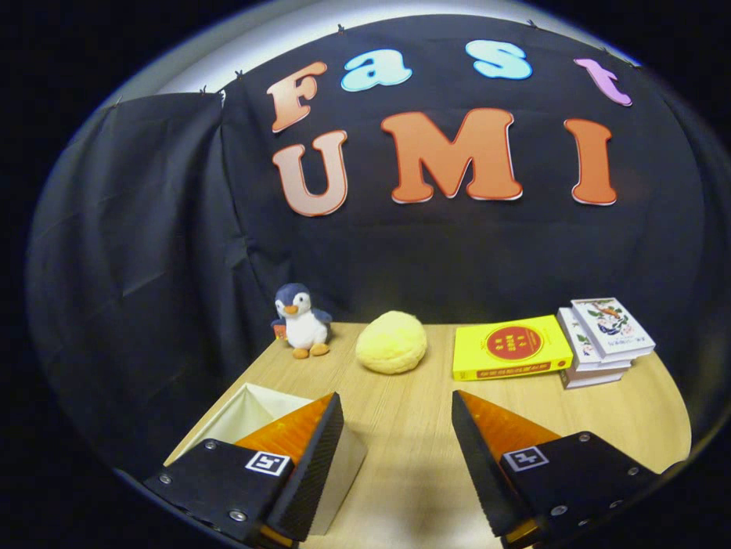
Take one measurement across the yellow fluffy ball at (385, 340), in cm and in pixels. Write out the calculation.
Physical size ≈ 15.4 cm
Opposite edges: (360, 332), (425, 354)
Size in pixels = √((425 − 360)² + (354 − 332)²) = 69 px
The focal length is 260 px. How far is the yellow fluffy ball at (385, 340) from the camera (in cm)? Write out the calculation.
Depth = focal length × physical size / size in pixels = 260 × 15.4 / 69 = 58.0 cm
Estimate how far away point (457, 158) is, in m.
0.578
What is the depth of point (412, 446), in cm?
37.6
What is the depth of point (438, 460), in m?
0.337
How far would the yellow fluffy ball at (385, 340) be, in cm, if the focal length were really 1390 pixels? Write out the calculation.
Depth = focal length × physical size / size in pixels = 1390 × 15.4 / 69 = 310.2 cm
